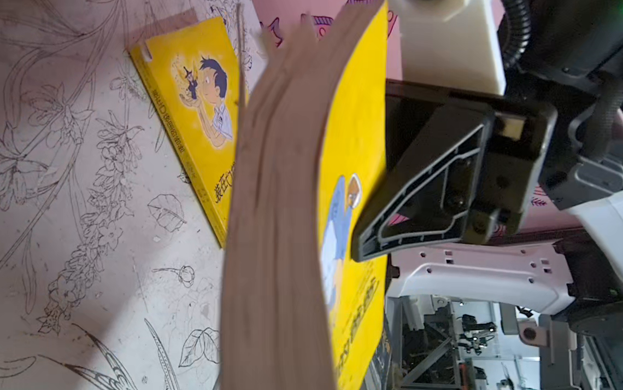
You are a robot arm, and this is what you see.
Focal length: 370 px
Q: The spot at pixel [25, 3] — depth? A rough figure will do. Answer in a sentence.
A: The camera sees the spot at pixel [25, 3] at a depth of 9 inches.
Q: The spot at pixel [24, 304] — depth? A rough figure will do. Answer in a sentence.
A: The camera sees the spot at pixel [24, 304] at a depth of 8 inches.
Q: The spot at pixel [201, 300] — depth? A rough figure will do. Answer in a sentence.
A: The camera sees the spot at pixel [201, 300] at a depth of 14 inches.
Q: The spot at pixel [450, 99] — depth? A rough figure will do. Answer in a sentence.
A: The camera sees the spot at pixel [450, 99] at a depth of 7 inches.
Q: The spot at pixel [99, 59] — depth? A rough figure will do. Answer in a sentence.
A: The camera sees the spot at pixel [99, 59] at a depth of 11 inches.
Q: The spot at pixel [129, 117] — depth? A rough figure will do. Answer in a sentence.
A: The camera sees the spot at pixel [129, 117] at a depth of 12 inches.
